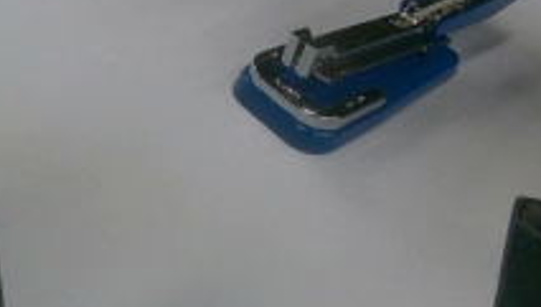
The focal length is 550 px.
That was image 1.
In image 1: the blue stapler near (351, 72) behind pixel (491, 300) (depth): 0.04 m
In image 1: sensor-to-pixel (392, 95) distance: 0.28 m
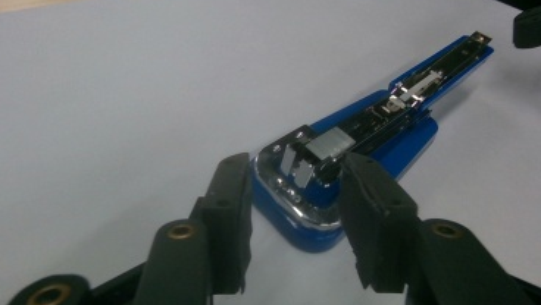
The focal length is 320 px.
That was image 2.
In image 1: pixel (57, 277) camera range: 0.17 m
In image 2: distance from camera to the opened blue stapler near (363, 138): 0.16 m
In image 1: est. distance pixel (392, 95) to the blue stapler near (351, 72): 0.03 m
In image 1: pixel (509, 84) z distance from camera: 0.34 m
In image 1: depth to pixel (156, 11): 0.30 m
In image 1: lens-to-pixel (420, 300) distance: 0.20 m
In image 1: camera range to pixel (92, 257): 0.18 m
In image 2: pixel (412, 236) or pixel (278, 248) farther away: pixel (278, 248)
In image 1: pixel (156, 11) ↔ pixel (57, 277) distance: 0.18 m
